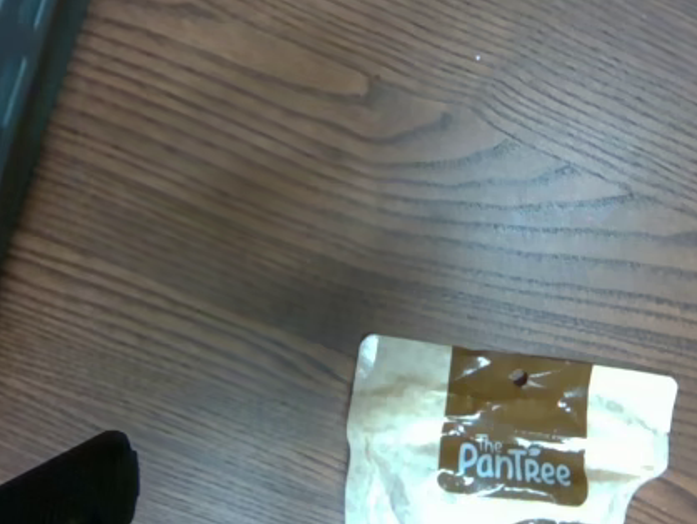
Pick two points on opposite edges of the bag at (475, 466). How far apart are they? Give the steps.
Physical span ≈ 14.7 cm
Endpoints: (351, 450), (637, 487)
Span in the image = √((637 − 351)² + (487 − 450)²) = 288 px
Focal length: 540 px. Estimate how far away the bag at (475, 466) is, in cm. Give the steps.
Depth = focal length × physical span ÷ span in the image = 540 × 14.7 ÷ 288 = 27.6 cm
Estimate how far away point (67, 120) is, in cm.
23.6
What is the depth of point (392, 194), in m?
0.248
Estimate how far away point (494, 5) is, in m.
0.238
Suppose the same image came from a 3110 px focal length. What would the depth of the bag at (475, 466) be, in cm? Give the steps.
Depth = focal length × physical span ÷ span in the image = 3110 × 14.7 ÷ 288 = 158.7 cm
